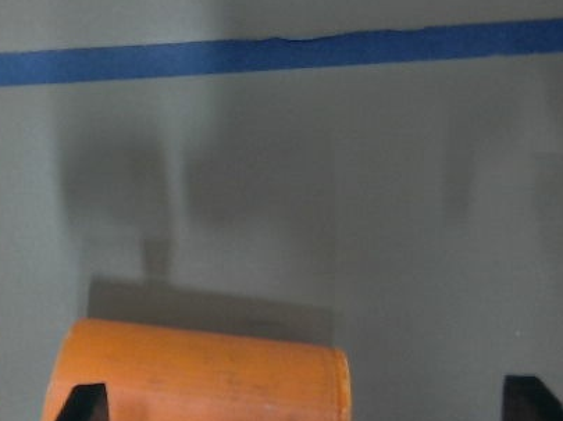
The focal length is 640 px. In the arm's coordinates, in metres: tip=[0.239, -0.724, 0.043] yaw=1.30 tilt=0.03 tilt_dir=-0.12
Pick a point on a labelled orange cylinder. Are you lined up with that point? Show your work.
Labelled orange cylinder: pixel (220, 414)
Where the gripper would land: (294, 360)
Offset right in the image: about -0.020 m
Offset up in the image: about -0.010 m
Image right, in the arm's axes = (cos(yaw), sin(yaw)) = (cos(1.30), sin(1.30)) = (0.267, 0.964)
Image up, in the arm's axes = (-sin(yaw), cos(yaw)) = (-0.964, 0.267)
Move = offset right * image right + offset up * image up = -0.020 * (0.267, 0.964) + (-0.010) * (-0.964, 0.267) = (0.004, -0.022) m
Goal = tip + move = (0.239, -0.724) + (0.004, -0.022) = (0.243, -0.746) m
Distance to move = sqrt(0.004^2 + (-0.022)^2) = 0.022 m
Lined up (within 0.02 m)? 0.022 >= 0.02, so no
